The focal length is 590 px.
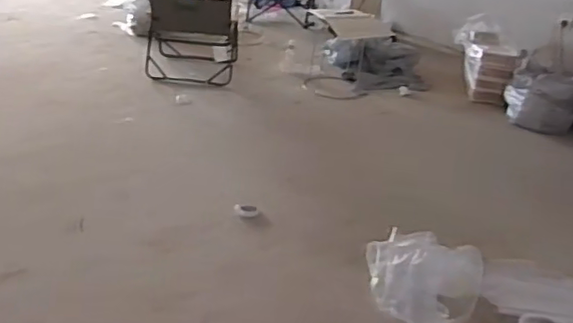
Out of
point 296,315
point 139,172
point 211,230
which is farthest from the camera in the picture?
point 139,172

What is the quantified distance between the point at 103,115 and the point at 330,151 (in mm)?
1121

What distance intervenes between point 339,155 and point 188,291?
3.018ft

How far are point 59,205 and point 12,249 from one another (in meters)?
0.297

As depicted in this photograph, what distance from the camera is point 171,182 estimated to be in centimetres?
231.7

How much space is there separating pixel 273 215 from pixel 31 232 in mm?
866

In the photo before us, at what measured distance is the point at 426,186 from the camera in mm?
2326

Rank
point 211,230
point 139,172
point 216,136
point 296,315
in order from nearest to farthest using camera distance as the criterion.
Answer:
point 296,315
point 211,230
point 139,172
point 216,136

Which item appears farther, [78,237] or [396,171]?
[396,171]

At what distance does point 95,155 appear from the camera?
247.0cm

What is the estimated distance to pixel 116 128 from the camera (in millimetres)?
2723

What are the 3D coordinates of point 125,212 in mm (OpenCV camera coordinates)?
(-587, 189, 2124)

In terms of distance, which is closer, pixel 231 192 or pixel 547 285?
pixel 547 285

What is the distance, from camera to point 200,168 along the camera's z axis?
244.1 cm

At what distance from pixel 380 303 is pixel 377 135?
1003 millimetres

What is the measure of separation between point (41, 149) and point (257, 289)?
1.181 m

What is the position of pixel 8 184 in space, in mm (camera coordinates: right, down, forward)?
(-1077, 96, 2191)

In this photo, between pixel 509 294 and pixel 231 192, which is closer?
pixel 509 294

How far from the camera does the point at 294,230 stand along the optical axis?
2173 millimetres

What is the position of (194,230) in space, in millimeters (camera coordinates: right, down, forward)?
(-331, 248, 2121)

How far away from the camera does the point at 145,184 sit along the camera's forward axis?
228.4cm

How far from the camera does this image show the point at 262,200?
2296mm

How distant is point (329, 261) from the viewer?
6.771 feet
